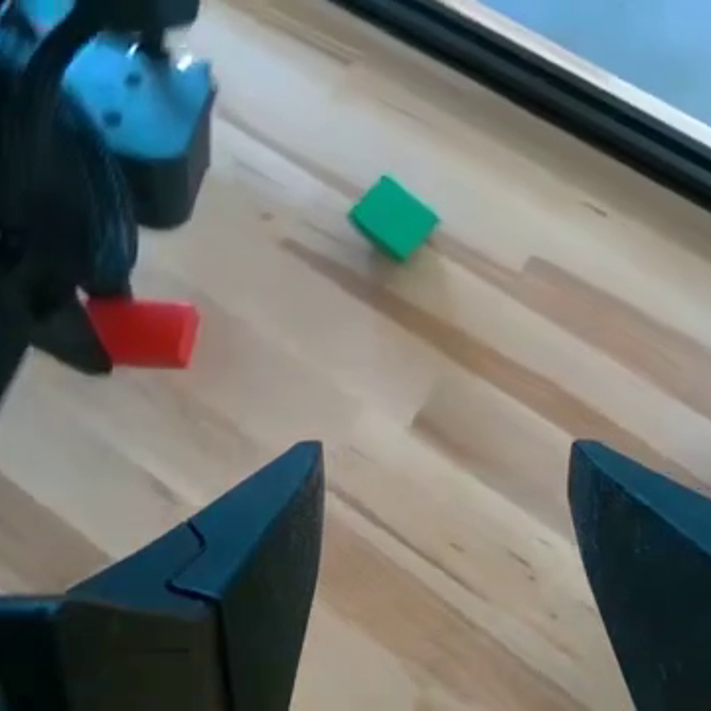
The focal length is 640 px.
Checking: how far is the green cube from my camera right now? 12.9 inches
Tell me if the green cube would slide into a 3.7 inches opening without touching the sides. Yes
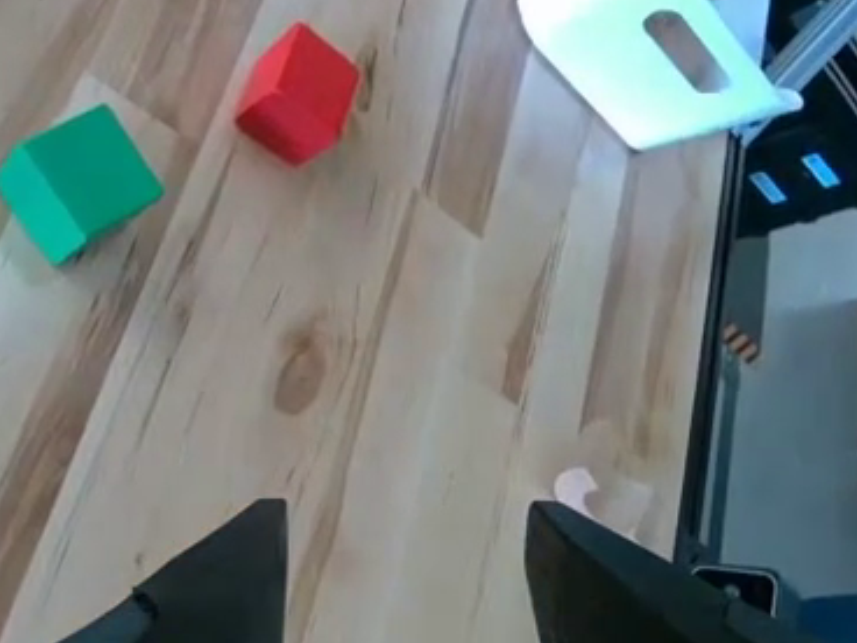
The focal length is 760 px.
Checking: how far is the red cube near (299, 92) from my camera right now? 10.1 inches
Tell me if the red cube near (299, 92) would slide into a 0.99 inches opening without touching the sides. No
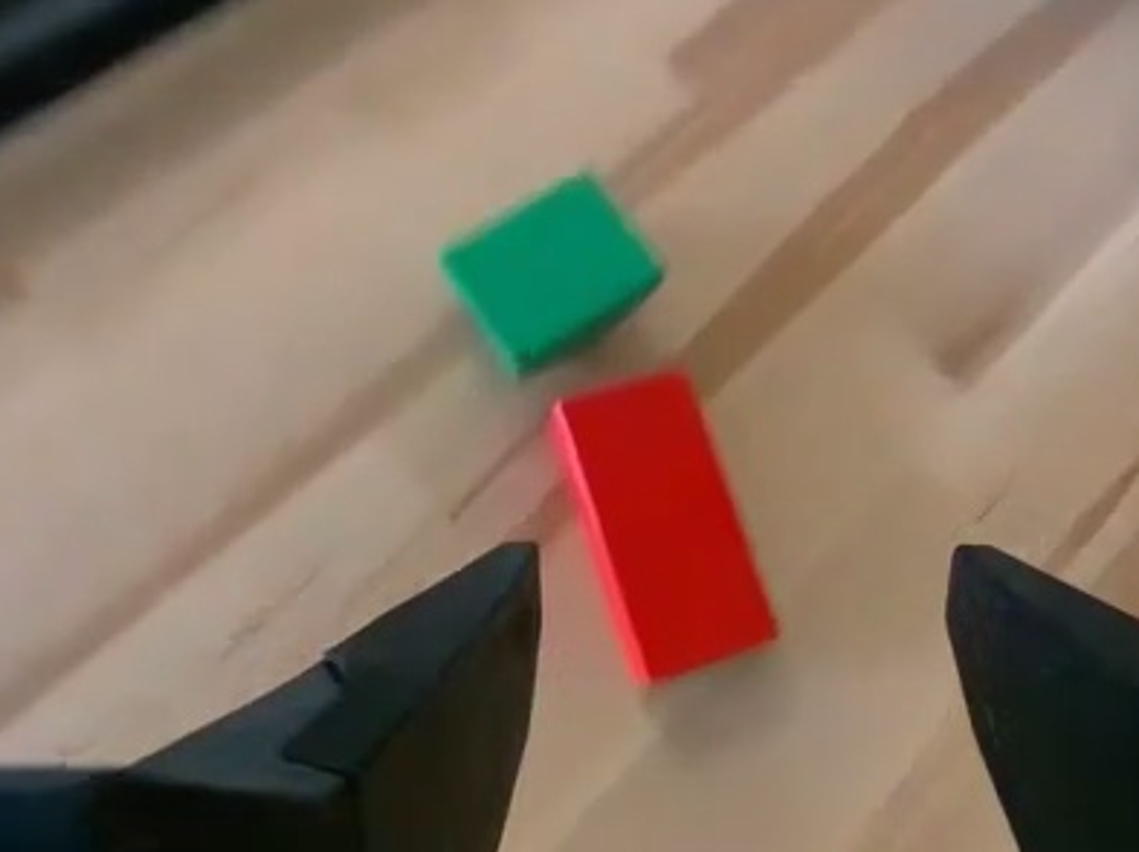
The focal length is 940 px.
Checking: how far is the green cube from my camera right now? 7.7 inches
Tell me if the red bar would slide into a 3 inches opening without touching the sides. Yes
